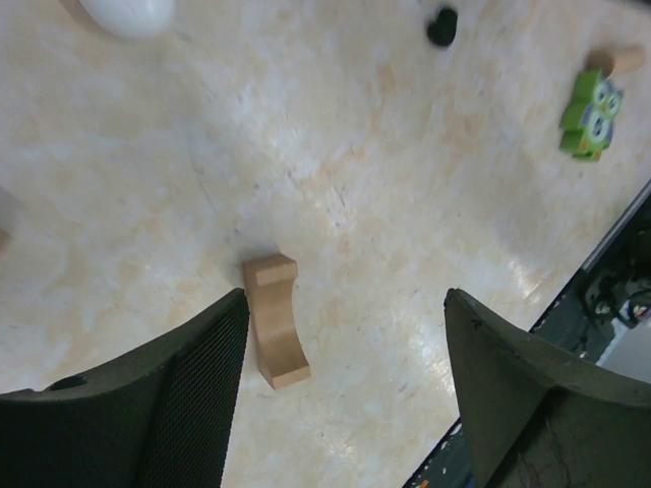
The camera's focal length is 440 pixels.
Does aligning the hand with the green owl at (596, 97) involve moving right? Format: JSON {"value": true}
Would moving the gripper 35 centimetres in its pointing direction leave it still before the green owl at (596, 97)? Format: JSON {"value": false}
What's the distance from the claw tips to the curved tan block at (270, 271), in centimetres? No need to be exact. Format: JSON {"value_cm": 10}
